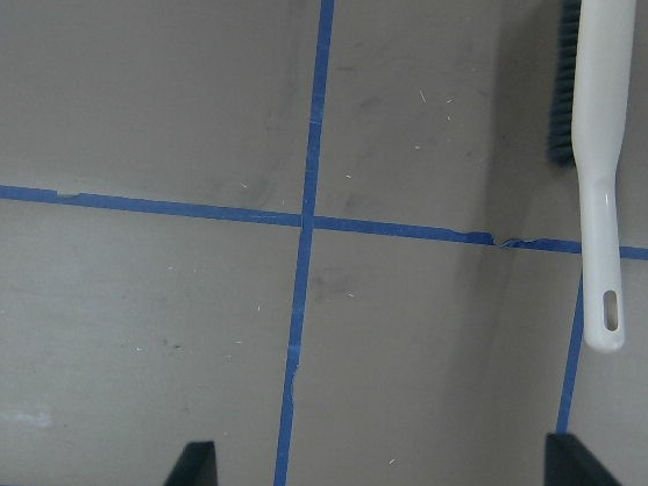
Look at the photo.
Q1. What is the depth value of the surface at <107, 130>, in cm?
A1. It's 41.0 cm away.

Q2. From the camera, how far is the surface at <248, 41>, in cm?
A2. I'd say 41.0 cm.

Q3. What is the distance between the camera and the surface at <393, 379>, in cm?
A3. The surface at <393, 379> sits about 44.5 cm away.

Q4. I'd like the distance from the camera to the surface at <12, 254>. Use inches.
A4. Approximately 16.3 in.

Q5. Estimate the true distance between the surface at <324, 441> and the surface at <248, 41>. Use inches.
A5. Close to 12.8 in.

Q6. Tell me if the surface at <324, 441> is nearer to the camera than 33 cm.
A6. Nope.

